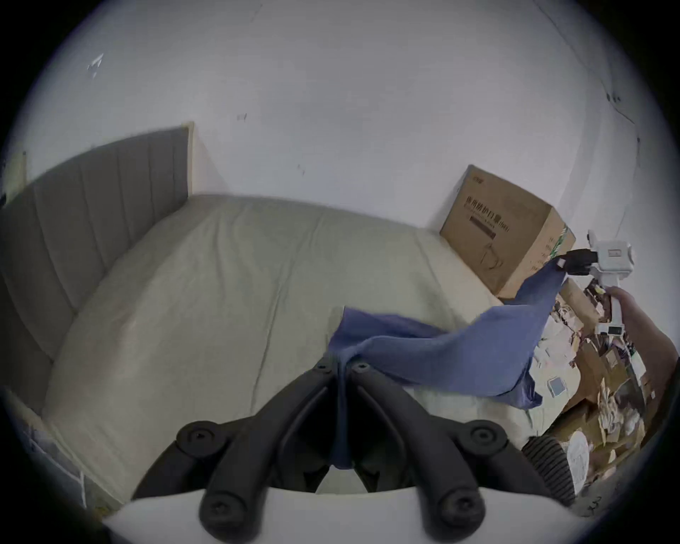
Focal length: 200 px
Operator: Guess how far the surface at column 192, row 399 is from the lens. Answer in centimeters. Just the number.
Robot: 23.1
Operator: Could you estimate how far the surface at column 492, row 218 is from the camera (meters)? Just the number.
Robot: 0.802
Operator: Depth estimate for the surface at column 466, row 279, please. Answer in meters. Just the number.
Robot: 0.795
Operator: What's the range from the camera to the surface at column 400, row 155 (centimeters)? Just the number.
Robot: 89.0
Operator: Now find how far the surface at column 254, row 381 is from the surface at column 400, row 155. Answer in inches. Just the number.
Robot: 42.9
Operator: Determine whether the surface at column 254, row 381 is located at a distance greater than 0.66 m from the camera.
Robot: No.
